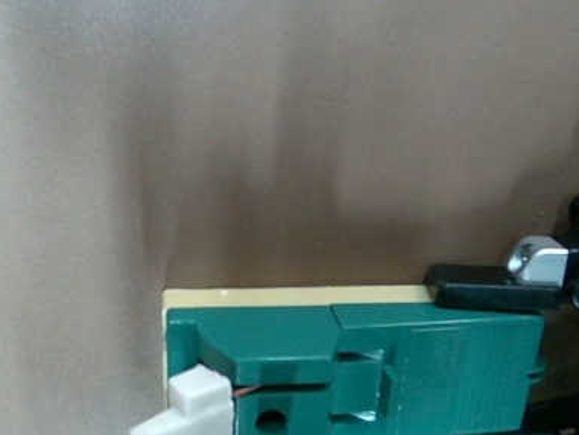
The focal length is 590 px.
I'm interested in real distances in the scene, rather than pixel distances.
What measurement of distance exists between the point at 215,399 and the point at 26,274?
0.079 metres

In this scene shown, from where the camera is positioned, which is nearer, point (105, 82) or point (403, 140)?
point (105, 82)

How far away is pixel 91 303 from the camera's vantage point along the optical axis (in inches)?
7.46

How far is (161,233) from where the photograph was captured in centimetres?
18.8

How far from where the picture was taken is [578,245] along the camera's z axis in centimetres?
19.1

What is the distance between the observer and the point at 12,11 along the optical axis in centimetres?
16.4

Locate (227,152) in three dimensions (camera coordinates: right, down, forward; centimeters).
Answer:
(-2.0, -2.0, 18.6)

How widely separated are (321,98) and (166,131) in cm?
4.9

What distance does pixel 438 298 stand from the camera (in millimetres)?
192

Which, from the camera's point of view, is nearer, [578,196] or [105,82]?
[105,82]

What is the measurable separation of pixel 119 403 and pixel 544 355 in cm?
16.2

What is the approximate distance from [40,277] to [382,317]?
0.110 meters

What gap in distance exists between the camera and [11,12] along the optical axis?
6.45 inches

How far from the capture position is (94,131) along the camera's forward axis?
6.94 inches

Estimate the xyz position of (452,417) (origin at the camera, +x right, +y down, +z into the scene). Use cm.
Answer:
(5.3, 6.5, 19.1)

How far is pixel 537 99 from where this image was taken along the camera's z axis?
0.201 metres

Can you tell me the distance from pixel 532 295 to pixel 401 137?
6.4 cm

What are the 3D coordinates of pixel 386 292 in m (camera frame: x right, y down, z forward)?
(0.033, 0.026, 0.202)

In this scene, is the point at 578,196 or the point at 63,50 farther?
the point at 578,196

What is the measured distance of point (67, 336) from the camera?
0.191m

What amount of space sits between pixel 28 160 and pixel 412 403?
14.1 cm
